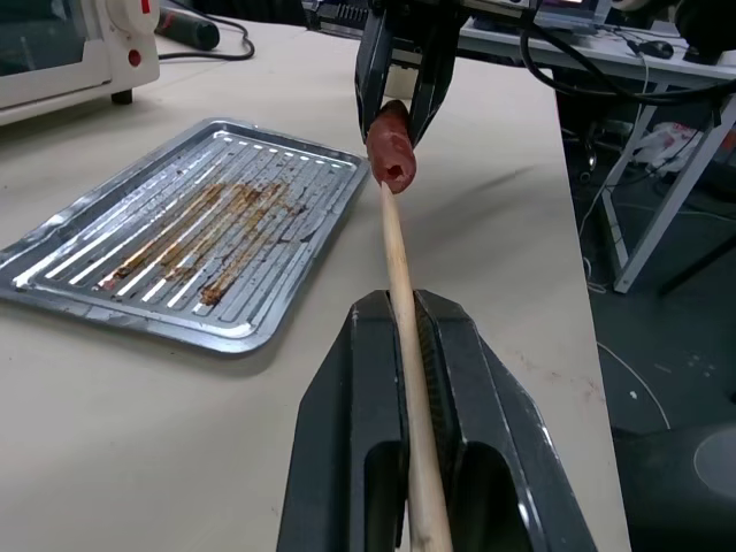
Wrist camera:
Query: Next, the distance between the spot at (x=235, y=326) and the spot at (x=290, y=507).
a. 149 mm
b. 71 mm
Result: a
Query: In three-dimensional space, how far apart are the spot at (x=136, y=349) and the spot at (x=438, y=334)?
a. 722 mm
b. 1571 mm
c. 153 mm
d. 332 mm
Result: c
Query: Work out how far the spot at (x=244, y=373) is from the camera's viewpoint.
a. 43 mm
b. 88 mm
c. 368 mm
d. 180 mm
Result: d
